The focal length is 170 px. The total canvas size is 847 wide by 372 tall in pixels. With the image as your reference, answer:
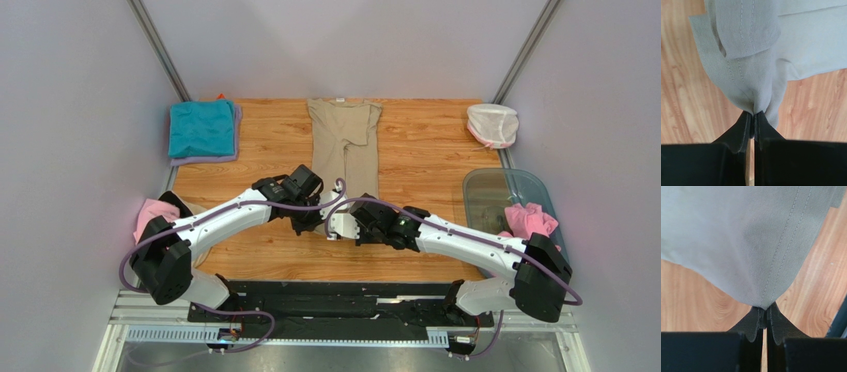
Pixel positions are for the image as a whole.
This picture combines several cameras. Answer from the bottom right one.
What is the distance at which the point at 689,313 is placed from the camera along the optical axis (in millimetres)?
256

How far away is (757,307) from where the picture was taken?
11.4cm

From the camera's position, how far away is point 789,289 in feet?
0.753

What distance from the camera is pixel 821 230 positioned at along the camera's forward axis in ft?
0.646

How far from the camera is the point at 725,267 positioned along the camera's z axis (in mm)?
214

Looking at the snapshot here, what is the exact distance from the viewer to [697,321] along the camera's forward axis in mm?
261

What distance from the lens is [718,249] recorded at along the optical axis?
0.684 ft

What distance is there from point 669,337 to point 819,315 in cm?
24.1

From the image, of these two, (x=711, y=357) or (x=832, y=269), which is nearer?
(x=711, y=357)

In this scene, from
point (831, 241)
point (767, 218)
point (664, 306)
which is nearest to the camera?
point (767, 218)

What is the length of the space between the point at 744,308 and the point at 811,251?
12.4 cm

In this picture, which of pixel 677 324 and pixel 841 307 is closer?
pixel 841 307

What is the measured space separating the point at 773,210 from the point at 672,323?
0.225 m

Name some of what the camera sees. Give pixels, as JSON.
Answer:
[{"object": "tan t-shirt", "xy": [769, 244]}]

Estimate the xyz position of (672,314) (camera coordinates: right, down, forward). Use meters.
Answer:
(-0.122, 0.053, 0.259)

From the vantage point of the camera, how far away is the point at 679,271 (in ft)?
0.761

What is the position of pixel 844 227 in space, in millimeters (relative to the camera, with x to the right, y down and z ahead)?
(109, -62, 193)

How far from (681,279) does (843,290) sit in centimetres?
22.3
